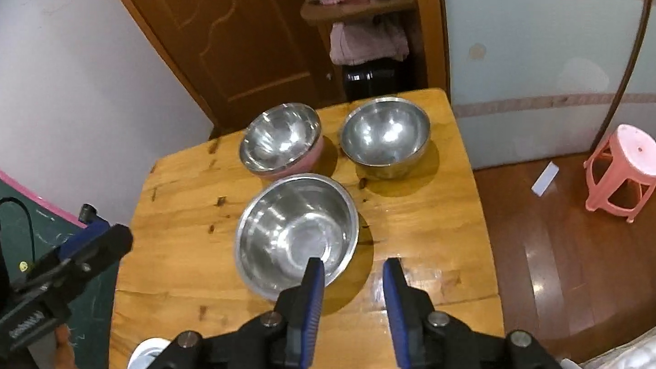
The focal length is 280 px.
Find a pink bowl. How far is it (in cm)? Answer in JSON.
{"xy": [281, 142], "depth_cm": 39.2}
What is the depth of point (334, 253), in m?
0.32
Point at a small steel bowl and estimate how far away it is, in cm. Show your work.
Location: (386, 135)
Endpoints: (349, 158), (427, 114)
Span in the image = √((427 − 349)² + (158 − 114)²) = 90 px
Physical span ≈ 11.0 cm
Distance = focal length × physical span / span in the image = 280 × 11.0 / 90 = 34.2 cm
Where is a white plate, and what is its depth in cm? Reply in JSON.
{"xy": [143, 358], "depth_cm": 27.7}
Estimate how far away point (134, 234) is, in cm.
45.5
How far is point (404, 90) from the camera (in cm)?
98.8
